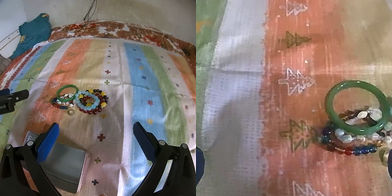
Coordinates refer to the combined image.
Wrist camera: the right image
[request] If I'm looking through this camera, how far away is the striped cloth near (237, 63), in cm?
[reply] 27.1
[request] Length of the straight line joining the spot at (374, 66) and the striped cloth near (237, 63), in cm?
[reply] 17.5
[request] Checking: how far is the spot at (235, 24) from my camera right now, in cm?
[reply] 30.4
